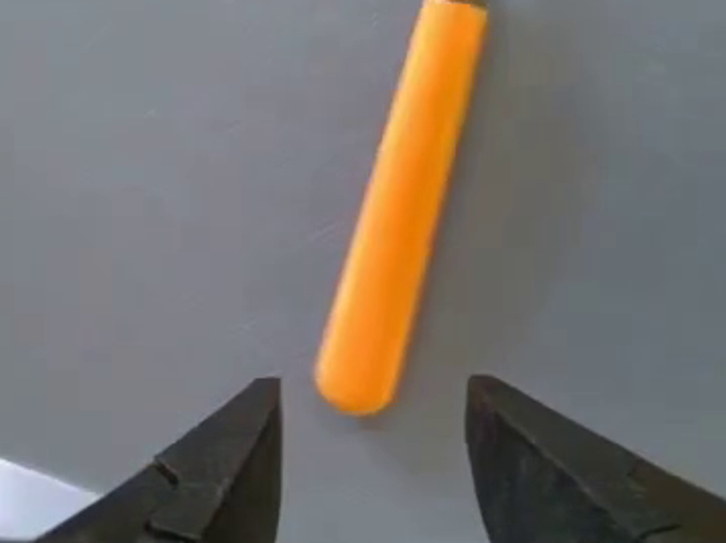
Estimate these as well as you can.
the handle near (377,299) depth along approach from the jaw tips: 0.05 metres
